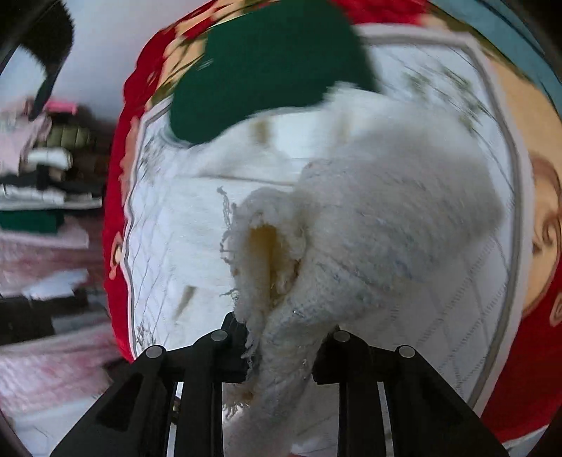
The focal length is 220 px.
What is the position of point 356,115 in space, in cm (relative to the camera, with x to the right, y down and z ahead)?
(8.7, -14.4, 21.4)

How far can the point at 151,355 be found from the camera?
0.193ft

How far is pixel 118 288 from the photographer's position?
0.551 m

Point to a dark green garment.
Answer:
(267, 63)

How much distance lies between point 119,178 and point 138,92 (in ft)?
1.265

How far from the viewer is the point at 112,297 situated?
563 mm

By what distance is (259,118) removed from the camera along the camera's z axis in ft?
0.948

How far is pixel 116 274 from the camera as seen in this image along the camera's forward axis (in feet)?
1.832

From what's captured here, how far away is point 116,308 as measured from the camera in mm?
553

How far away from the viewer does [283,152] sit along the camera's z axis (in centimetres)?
27.4

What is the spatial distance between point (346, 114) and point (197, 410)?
0.284 metres

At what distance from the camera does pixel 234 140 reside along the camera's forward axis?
12.09 inches

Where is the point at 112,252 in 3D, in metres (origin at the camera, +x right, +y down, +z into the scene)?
(-0.581, 0.048, 0.569)
